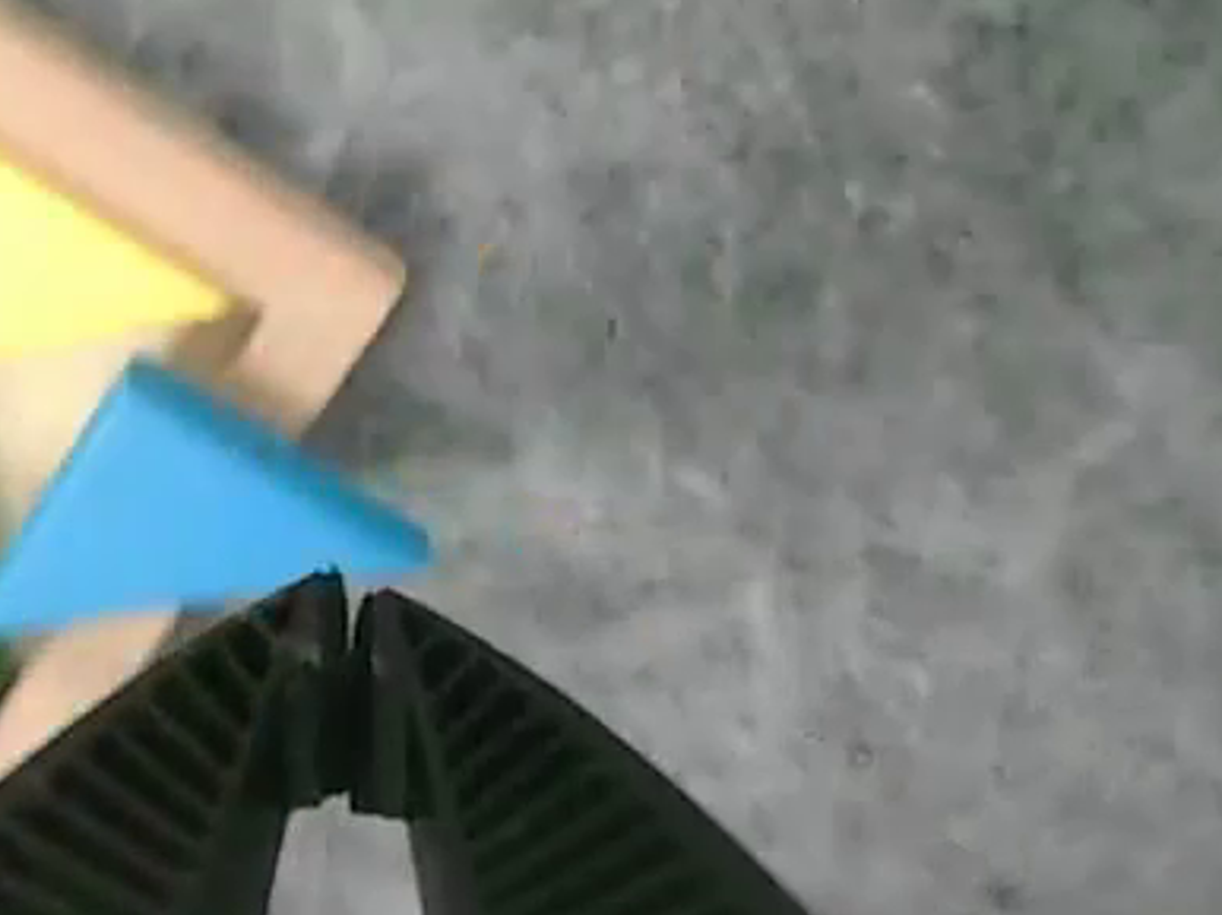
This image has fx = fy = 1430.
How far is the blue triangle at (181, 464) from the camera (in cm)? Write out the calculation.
Real span ≈ 2.4 cm
Edge pixels: (168, 370), (201, 605)
Span in pixels = √((201 - 168)² + (605 - 370)²) = 237 px
Depth = focal length · real span / span in pixels = 1430 · 2.4 / 237 = 14.5 cm
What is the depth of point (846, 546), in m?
0.16
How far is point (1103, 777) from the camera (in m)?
0.17
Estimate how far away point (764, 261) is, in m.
0.14
